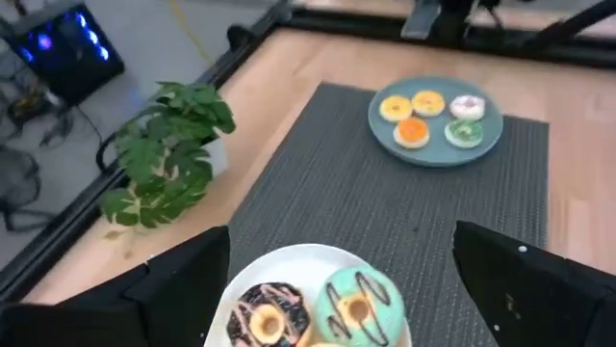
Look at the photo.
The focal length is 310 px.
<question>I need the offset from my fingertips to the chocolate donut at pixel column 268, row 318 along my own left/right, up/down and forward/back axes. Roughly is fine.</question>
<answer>Roughly 0.05 m to the left, 0.18 m down and 0.14 m forward.</answer>
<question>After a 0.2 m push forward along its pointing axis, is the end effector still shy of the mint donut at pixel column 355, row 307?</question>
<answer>nope</answer>
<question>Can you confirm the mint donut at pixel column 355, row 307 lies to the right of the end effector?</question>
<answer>yep</answer>
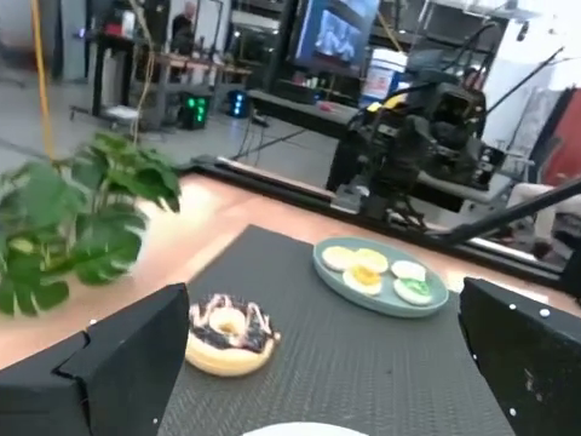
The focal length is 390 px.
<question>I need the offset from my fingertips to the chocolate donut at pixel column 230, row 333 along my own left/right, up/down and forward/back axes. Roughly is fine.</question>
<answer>Roughly 0.06 m to the left, 0.14 m down and 0.18 m forward.</answer>
